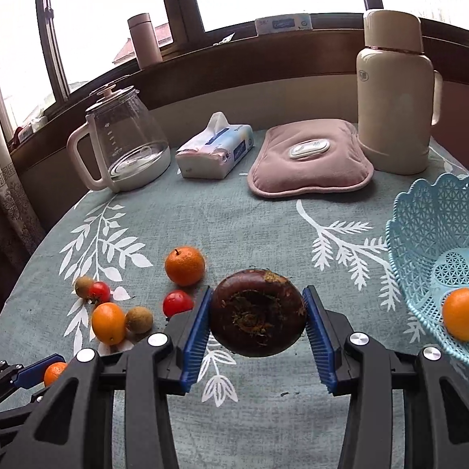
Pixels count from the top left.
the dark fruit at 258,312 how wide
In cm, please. Approximately 4 centimeters
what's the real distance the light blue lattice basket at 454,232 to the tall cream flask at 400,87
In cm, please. Approximately 20 centimeters
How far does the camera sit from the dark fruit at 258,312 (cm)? Approximately 10 centimeters
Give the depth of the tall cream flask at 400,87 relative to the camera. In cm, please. Approximately 25 centimeters
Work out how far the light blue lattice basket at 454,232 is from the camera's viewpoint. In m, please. Approximately 0.20 meters
